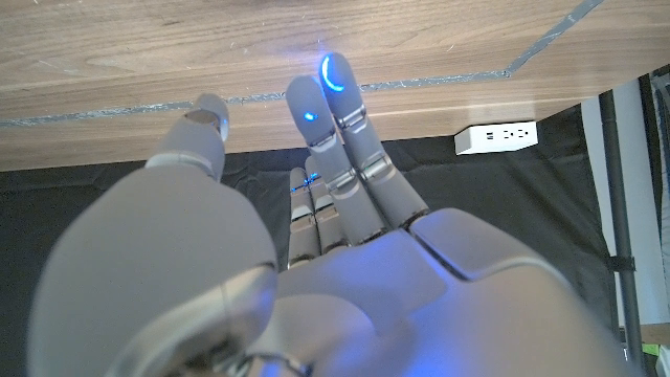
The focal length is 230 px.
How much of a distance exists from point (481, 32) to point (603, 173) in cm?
47.6

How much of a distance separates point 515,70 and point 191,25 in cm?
36.6

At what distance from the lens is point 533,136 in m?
0.493

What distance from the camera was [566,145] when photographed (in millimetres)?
505

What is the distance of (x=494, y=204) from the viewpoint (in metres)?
0.534

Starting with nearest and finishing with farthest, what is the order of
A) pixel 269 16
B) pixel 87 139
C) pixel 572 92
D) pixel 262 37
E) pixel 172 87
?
pixel 269 16, pixel 262 37, pixel 172 87, pixel 572 92, pixel 87 139

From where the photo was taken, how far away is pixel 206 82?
0.277m

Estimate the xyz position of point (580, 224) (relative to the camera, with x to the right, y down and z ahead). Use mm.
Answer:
(519, 58, 484)

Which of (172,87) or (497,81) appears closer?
(172,87)

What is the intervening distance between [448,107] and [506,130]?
0.194 m

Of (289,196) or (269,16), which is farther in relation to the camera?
(289,196)

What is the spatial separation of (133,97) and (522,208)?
28.81 inches

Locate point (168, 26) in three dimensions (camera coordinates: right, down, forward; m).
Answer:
(-0.135, -0.128, 0.195)

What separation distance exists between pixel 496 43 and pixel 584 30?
8.0 centimetres

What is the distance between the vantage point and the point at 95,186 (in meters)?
0.613

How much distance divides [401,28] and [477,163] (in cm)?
45.0

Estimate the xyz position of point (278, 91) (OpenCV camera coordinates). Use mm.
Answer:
(-67, -124, 310)

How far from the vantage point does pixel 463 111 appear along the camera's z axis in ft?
1.368

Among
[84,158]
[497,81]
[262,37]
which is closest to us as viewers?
[262,37]

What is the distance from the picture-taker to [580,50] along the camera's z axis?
26.5 cm

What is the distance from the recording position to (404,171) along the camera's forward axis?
0.565 m

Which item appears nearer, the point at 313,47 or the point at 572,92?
the point at 313,47

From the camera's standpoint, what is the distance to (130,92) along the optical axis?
289 millimetres
